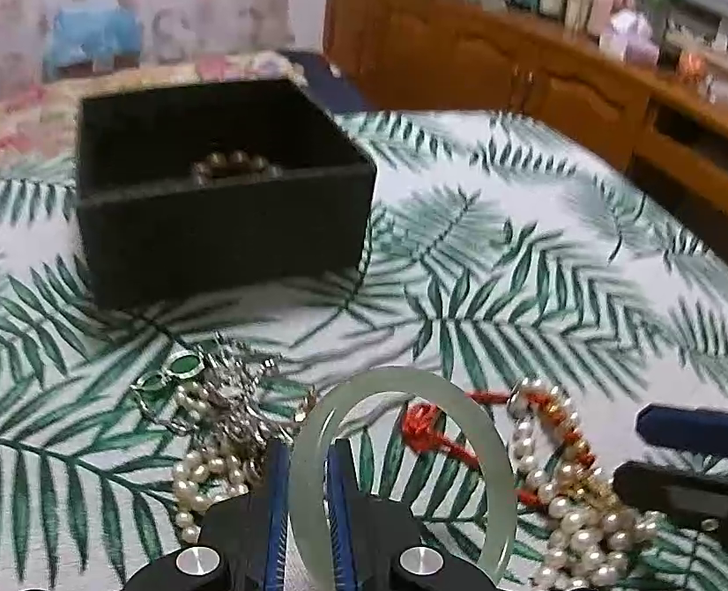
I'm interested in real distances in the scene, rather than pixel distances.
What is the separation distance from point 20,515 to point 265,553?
0.119 metres

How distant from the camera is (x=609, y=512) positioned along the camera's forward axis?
168 mm

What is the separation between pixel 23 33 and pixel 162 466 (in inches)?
81.39

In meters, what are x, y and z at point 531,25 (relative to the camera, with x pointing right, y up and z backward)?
(0.502, 0.784, -1.386)

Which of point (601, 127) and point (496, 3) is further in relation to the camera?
point (496, 3)

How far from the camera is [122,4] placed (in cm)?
168.9

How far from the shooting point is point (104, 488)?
158mm

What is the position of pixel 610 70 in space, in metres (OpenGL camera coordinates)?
(0.618, 0.555, -1.162)

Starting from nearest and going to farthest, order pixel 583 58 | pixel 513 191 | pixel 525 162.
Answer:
pixel 513 191
pixel 525 162
pixel 583 58

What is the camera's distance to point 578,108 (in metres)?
1.273

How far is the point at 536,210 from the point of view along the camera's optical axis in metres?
0.349

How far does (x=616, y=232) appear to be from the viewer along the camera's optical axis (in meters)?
0.348

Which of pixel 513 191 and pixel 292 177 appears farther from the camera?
pixel 513 191

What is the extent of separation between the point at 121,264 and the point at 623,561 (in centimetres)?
22.6

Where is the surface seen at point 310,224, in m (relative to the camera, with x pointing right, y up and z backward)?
(-0.023, 0.032, -0.237)

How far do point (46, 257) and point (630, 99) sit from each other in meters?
1.288

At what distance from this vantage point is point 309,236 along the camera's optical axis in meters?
0.241

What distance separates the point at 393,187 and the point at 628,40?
1214mm

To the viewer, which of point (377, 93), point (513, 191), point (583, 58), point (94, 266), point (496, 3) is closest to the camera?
point (94, 266)

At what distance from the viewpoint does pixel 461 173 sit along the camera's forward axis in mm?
373

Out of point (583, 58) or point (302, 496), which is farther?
point (583, 58)

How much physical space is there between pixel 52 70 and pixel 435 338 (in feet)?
6.430

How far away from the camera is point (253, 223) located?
22.3cm
